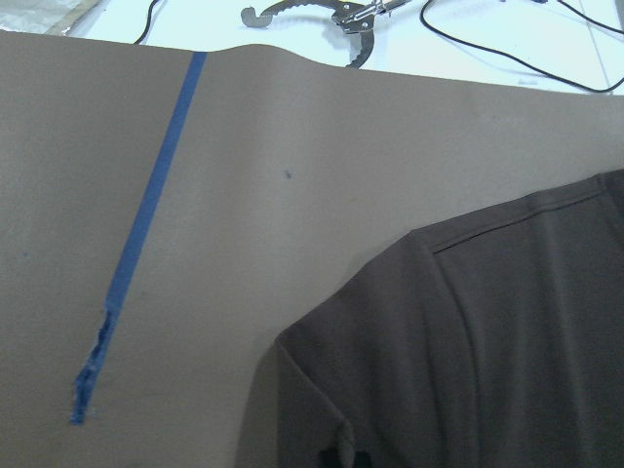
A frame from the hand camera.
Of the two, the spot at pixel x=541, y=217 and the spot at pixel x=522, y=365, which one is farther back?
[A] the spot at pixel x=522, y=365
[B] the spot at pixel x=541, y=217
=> [B]
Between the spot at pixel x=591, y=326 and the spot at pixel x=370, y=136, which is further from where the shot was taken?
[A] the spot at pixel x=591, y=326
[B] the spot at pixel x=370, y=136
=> [B]
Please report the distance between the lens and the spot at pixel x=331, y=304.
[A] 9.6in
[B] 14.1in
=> [A]
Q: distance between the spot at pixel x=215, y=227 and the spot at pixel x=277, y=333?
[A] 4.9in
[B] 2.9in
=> [B]
